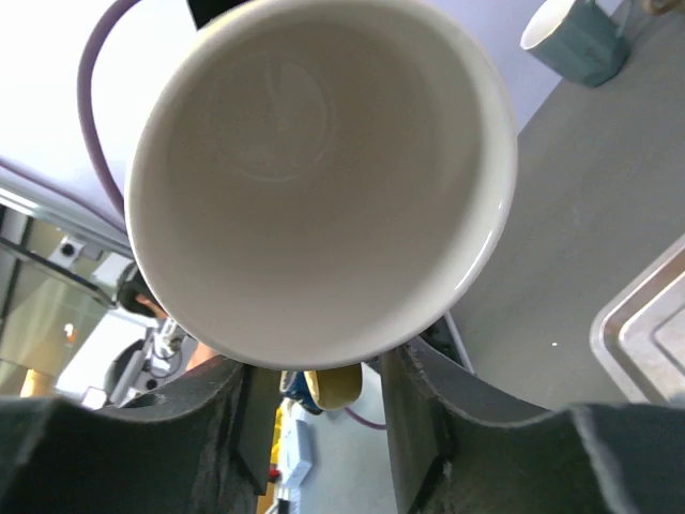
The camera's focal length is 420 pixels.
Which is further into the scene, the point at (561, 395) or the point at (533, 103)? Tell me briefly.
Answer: Farther: the point at (533, 103)
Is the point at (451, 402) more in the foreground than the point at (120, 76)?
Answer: yep
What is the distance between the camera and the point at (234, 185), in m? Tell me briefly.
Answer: Around 0.129 meters.
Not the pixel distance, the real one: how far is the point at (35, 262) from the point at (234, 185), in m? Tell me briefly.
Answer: Around 0.721 meters.
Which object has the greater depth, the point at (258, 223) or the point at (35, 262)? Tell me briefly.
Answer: Looks like the point at (35, 262).
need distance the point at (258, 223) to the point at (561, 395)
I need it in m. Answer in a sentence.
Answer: It's about 0.389 meters.
